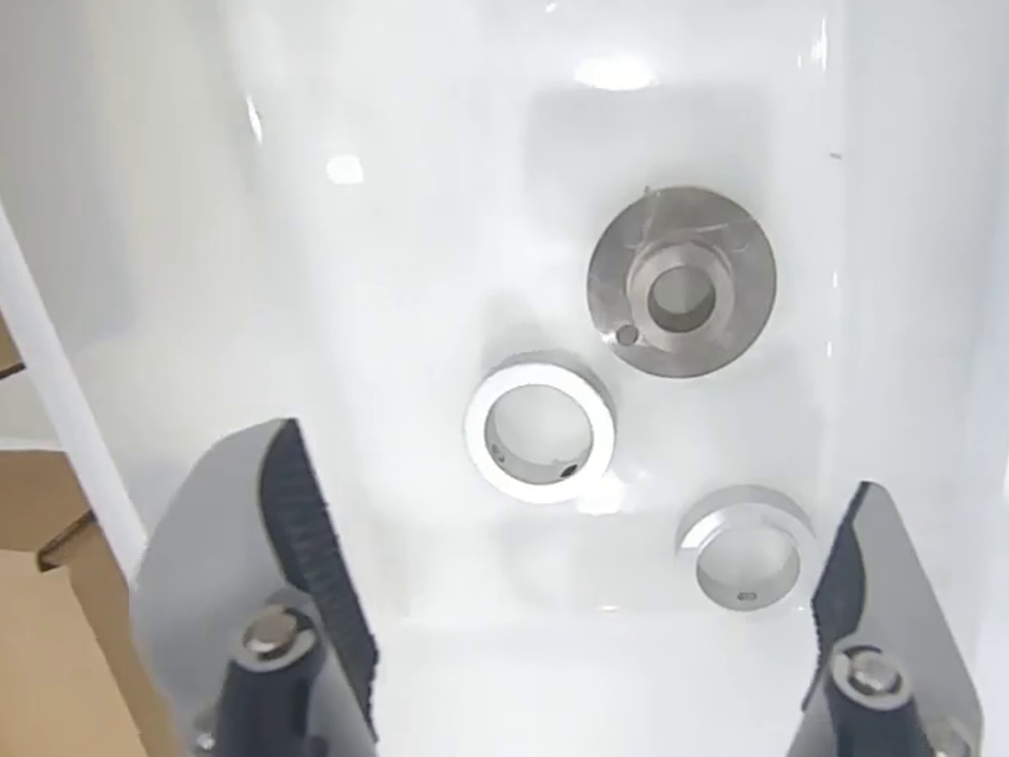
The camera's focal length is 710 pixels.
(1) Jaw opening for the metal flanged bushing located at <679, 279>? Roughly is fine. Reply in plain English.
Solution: The span of the metal flanged bushing located at <679, 279> from edge to edge is 6 centimeters.
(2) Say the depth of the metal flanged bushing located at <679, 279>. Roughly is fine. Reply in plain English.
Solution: The camera sees the metal flanged bushing located at <679, 279> at a depth of 21 centimeters.
